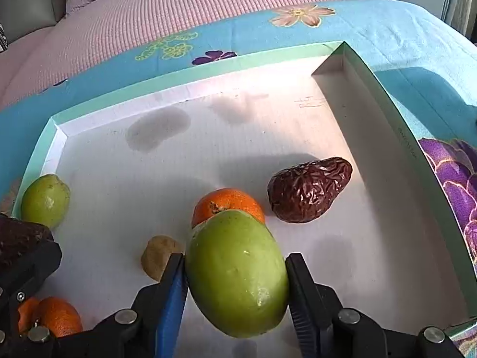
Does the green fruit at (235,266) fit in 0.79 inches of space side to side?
No.
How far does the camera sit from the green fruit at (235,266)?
4 inches.
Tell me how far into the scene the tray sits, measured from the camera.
9 inches.
